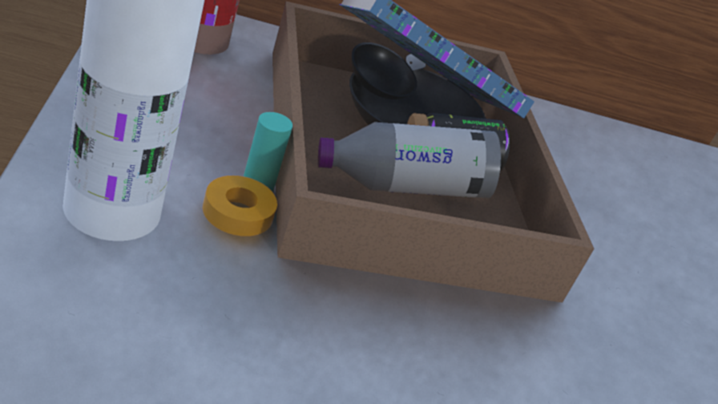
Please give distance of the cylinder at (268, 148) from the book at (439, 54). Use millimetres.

227

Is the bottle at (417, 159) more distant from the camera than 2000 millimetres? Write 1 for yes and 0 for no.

0

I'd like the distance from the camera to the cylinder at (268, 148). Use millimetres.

859

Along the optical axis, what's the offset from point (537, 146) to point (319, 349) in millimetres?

-249

